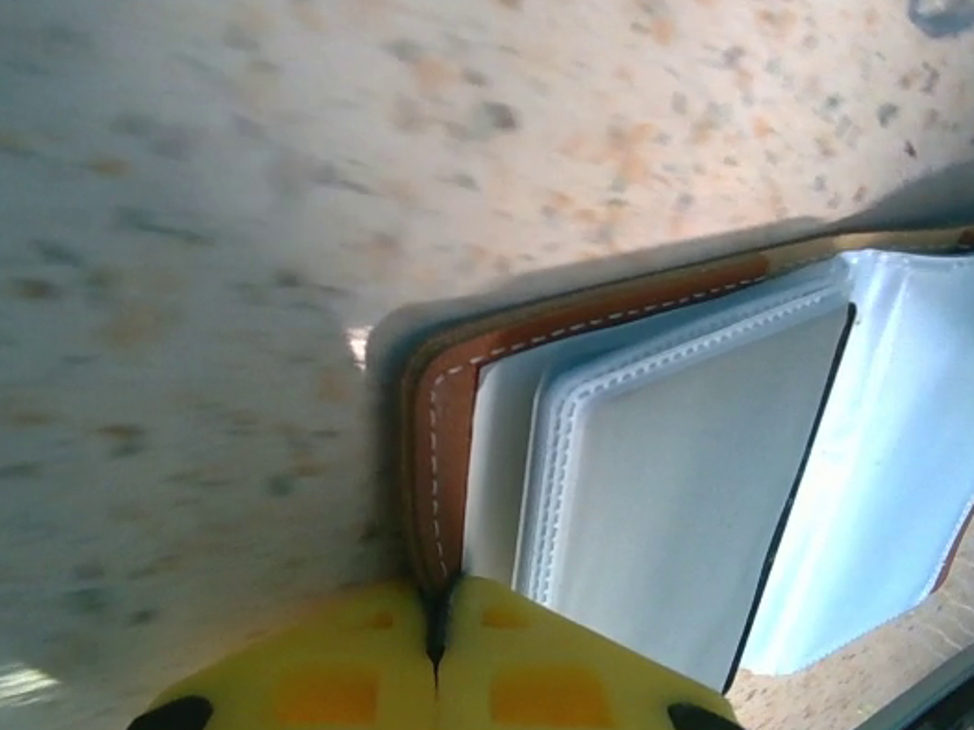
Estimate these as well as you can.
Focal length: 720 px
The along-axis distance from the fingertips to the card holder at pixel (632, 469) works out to 0.3 in.
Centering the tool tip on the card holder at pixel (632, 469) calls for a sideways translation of 1.0 in right.
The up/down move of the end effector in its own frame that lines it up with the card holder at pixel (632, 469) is 0.7 in up.
